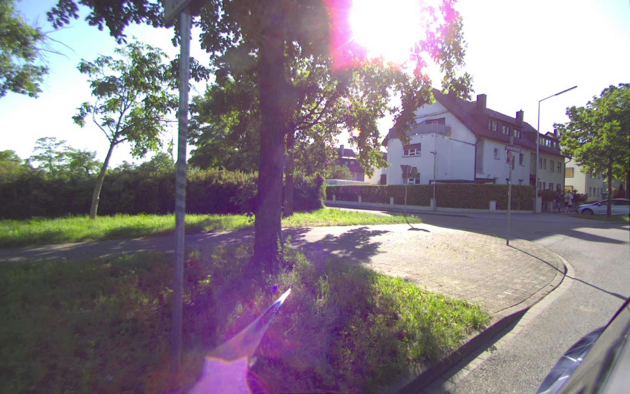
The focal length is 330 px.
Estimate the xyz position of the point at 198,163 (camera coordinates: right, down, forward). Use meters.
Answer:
(-0.73, -0.19, 2.11)

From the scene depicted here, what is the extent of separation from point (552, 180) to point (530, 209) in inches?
843

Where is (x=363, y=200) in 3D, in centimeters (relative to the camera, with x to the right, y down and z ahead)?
(539, 70, 3337)

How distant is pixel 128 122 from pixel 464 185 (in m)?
22.5

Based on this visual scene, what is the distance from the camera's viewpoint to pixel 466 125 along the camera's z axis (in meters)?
30.2

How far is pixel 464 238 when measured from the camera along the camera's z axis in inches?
386

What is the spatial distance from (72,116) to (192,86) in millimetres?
11501

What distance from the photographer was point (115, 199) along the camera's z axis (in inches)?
618

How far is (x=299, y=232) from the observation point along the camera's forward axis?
956 cm

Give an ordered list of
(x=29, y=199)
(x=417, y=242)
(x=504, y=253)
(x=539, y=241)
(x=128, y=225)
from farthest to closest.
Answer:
(x=29, y=199) > (x=539, y=241) > (x=128, y=225) > (x=417, y=242) > (x=504, y=253)

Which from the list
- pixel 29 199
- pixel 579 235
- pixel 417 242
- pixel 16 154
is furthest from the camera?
pixel 16 154

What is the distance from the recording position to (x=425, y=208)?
27.0m

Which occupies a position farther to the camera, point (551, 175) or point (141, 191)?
point (551, 175)

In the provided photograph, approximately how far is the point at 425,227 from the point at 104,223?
37.3 feet

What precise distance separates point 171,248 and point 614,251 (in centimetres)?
1112

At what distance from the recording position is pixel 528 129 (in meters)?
39.8

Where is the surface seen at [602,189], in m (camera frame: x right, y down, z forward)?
(48.71, -0.53, 54.39)

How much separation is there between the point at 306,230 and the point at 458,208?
61.3 ft

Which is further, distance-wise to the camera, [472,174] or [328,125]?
[472,174]

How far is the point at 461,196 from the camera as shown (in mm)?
24922

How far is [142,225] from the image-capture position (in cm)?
935

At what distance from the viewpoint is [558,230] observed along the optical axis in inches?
514

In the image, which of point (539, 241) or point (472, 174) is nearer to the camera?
point (539, 241)
